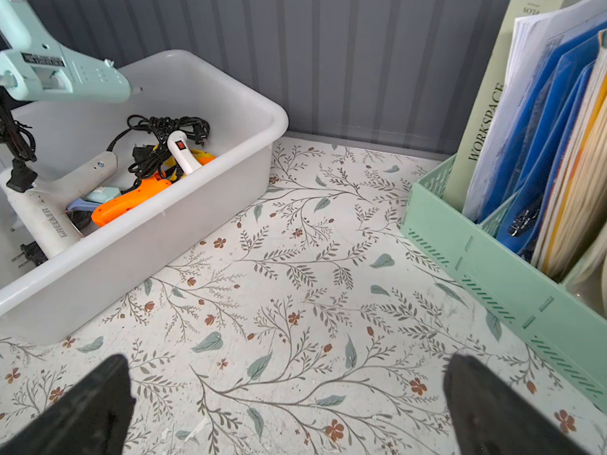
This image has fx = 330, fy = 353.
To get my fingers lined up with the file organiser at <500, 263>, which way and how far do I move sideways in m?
Right by 0.206 m
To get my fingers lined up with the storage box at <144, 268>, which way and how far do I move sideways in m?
Left by 0.183 m
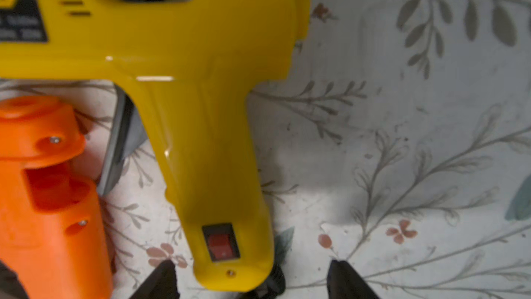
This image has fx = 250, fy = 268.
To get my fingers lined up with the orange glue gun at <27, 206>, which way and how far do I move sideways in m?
Left by 0.083 m
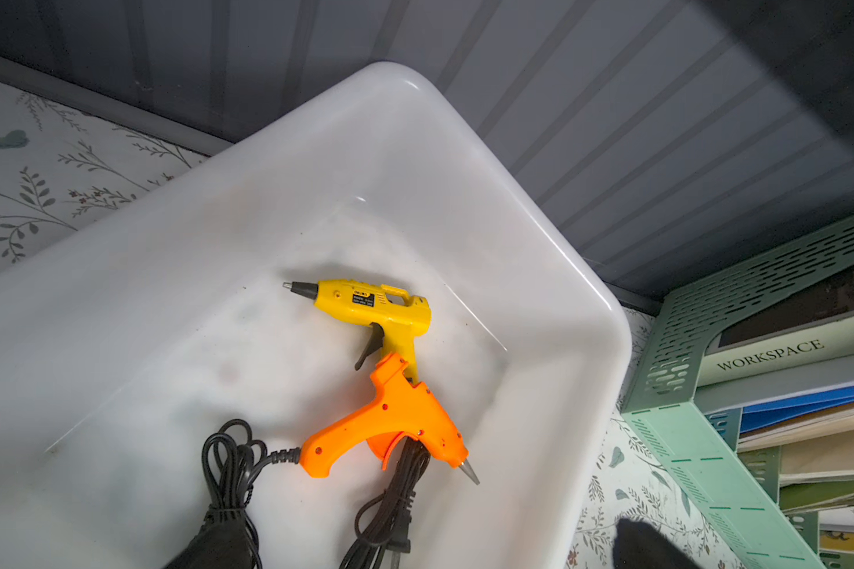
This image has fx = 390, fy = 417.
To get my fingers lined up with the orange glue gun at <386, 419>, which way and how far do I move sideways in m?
Left by 0.029 m
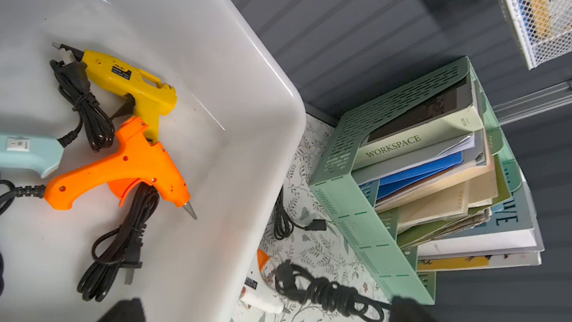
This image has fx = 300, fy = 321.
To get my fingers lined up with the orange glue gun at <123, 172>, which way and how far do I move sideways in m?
Left by 0.136 m
